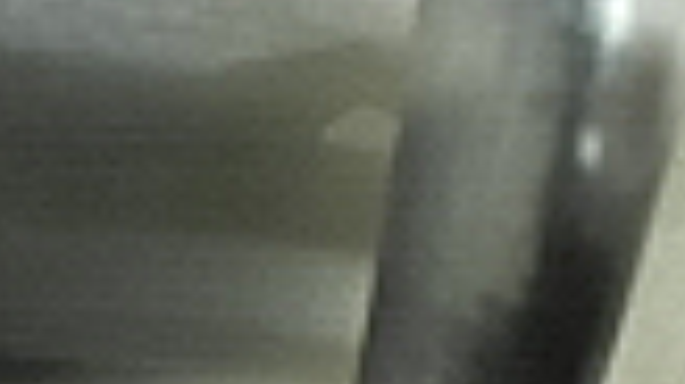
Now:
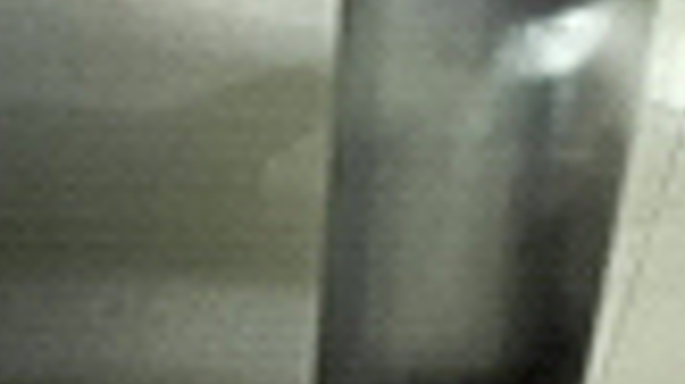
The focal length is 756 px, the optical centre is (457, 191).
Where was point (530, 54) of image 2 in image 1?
moved
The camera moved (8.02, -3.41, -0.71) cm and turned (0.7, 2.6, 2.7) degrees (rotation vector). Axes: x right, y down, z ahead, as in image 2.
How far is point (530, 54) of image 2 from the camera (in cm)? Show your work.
Same point in image 1: it moved, so can't triangulate
Depth: about 7.1 cm
